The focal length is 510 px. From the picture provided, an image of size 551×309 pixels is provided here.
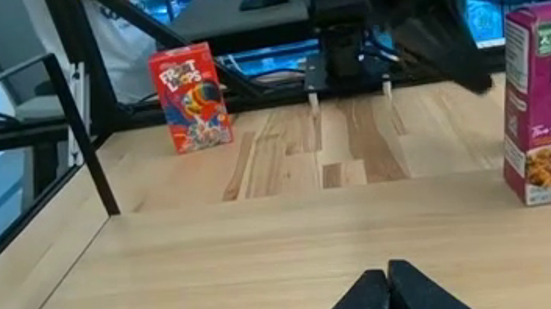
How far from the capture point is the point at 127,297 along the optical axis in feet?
1.08

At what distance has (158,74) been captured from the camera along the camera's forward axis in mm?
627

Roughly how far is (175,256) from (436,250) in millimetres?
178

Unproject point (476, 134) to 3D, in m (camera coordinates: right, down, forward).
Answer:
(0.223, -0.022, 0.543)

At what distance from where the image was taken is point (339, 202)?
38.1cm

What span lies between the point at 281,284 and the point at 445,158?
27.5 cm

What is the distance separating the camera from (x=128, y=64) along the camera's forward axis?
805 mm

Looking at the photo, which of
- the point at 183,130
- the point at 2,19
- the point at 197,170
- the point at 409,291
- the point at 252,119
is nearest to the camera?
the point at 409,291

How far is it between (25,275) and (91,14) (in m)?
0.41

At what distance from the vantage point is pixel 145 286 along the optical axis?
0.33 m

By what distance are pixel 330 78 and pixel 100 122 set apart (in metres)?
0.35

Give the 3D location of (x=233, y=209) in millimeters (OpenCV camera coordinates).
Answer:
(-32, 44, 404)

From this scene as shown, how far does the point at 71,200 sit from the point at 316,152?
0.28m

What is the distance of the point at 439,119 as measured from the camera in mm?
604

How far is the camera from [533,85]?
11.28 inches

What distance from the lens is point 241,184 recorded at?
1.803 ft

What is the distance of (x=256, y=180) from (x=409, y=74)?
326 millimetres

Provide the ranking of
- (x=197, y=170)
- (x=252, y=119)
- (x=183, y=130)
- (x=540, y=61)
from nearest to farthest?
(x=540, y=61) → (x=197, y=170) → (x=183, y=130) → (x=252, y=119)

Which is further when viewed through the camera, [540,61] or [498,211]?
[498,211]

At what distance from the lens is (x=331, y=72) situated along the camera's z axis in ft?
2.46

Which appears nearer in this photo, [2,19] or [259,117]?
[259,117]

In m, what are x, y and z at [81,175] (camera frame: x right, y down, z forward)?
(-0.238, 0.028, 0.664)

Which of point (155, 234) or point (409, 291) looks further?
point (155, 234)
